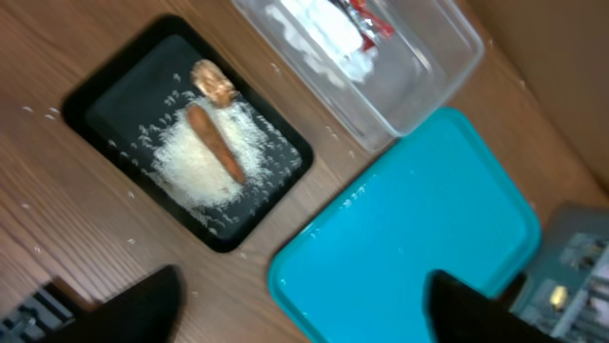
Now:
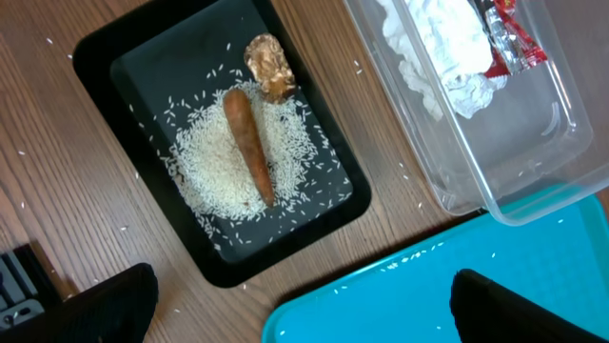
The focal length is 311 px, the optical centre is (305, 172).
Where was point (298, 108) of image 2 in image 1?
[242, 107]
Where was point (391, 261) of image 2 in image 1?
[344, 199]
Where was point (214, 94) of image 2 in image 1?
[175, 114]
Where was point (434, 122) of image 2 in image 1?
[340, 91]
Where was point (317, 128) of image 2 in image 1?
[260, 117]
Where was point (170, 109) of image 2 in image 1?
[143, 134]
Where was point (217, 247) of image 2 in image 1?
[212, 230]
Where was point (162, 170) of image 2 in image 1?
[150, 183]
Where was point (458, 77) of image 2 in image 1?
[345, 56]
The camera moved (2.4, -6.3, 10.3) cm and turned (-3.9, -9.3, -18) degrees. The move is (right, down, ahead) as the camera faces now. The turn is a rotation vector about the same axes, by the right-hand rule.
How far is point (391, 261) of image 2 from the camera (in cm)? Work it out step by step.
Same point in image 1: (344, 199)
Lens distortion: small
With the camera's turn undone = (344, 199) rotated by (3.9, 9.3, 18) degrees = (388, 198)
Parallax in y = 198 - 261 = -63 px
Pixels from centre = 198 - 172 = 26 px
Depth = (focal length * move down - pixels from centre * move ahead) / parallax = (311 * (-6.3) - 26 * 10.3) / (-63) = (-1959.3 - 267.8) / (-63) = -2227.1 / (-63) = 35.4 cm
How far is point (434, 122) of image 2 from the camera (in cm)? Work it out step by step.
Same point in image 1: (340, 91)
Lens distortion: small
With the camera's turn undone = (340, 91) rotated by (3.9, 9.3, 18) degrees = (421, 89)
Parallax in y = 89 - 122 = -33 px
Pixels from centre = 89 - 172 = -83 px
Depth = (focal length * move down - pixels from centre * move ahead) / parallax = (311 * (-6.3) - (-83) * 10.3) / (-33) = (-1959.3 - (-854.9)) / (-33) = -1104.4 / (-33) = 33.5 cm
